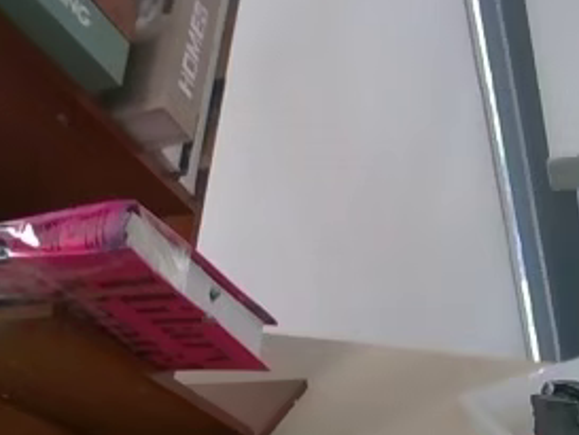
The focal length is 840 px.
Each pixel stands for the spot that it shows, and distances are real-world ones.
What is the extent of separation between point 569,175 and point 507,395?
321 millimetres

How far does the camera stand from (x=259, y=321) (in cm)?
48.1

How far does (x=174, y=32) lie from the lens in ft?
1.646

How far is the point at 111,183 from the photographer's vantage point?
54.0cm

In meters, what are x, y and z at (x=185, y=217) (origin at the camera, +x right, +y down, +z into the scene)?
(-0.070, 0.000, 0.561)

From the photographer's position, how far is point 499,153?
867mm

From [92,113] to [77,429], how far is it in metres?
0.264

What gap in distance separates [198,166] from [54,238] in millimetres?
187

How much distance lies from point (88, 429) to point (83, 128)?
247 millimetres

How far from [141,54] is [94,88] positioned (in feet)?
0.118

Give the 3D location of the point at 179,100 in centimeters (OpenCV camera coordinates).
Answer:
(-6.6, -6.8, 50.3)

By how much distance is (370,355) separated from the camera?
0.770 m

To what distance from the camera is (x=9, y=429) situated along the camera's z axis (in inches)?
22.83

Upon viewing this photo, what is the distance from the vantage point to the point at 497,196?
0.878m

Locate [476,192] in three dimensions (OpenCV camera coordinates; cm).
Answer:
(18.3, -2.3, 88.7)

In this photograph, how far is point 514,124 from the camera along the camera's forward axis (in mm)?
857

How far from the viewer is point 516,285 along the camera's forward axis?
884 mm
